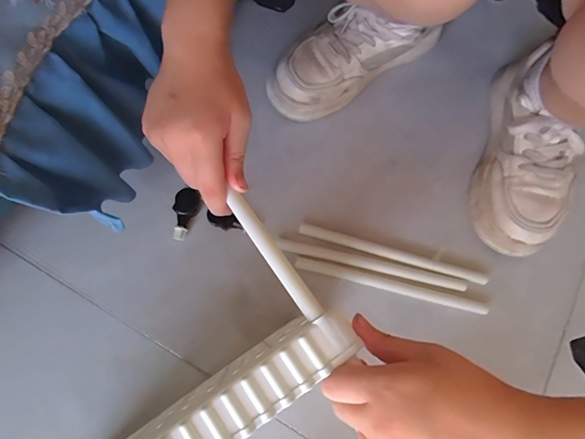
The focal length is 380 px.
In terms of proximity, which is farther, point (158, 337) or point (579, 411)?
point (158, 337)

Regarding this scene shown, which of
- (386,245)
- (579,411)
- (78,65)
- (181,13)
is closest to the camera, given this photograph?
(579,411)

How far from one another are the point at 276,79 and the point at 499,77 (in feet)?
1.00

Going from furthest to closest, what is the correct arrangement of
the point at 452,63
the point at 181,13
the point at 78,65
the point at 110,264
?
the point at 452,63
the point at 110,264
the point at 78,65
the point at 181,13

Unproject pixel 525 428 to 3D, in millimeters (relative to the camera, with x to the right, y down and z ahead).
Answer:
(120, 108, 209)

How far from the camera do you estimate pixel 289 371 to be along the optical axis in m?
0.25

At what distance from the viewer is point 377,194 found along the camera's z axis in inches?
19.59

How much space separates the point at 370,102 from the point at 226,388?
1.398 feet

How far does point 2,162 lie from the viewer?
26.9 cm

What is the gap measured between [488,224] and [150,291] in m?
0.40

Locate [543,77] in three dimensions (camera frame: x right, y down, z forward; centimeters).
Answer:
(26.0, -14.7, 42.0)

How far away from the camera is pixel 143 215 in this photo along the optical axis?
17.58 inches

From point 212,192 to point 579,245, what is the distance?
483mm

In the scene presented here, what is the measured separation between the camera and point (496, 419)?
213mm

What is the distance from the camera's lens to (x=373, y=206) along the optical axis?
1.624 ft

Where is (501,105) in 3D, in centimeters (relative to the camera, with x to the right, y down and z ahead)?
(26.6, -14.6, 51.4)

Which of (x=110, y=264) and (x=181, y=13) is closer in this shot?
(x=181, y=13)

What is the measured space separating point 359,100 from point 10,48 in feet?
1.32

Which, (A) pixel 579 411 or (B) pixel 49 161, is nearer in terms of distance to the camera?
(A) pixel 579 411

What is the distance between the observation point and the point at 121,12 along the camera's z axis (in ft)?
1.12

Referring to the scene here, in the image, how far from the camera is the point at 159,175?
1.487ft

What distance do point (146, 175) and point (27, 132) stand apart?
6.54 inches

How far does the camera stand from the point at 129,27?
1.160 ft
